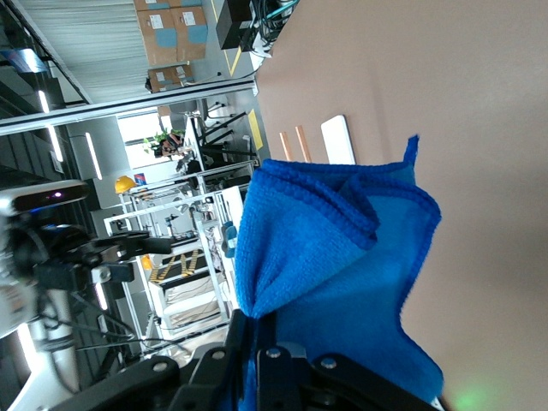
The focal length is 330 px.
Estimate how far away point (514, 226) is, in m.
0.45
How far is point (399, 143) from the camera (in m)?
0.62
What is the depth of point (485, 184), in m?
0.47
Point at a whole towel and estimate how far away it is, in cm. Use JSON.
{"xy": [336, 237], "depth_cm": 13.6}
